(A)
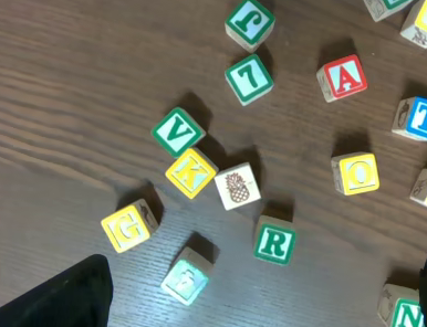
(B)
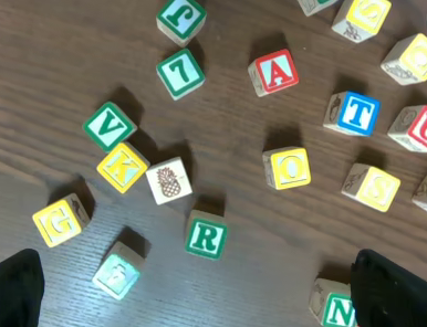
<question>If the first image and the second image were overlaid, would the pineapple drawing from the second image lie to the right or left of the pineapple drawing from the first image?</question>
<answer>left</answer>
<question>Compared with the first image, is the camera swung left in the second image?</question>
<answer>no</answer>
